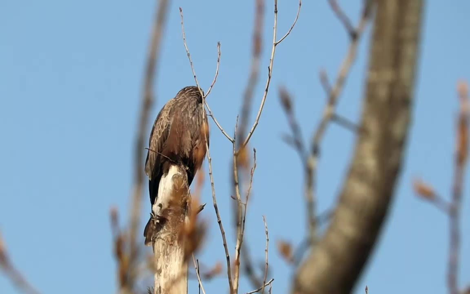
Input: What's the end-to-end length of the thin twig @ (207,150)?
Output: about 0.88 metres
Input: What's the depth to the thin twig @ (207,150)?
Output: about 3.30 metres
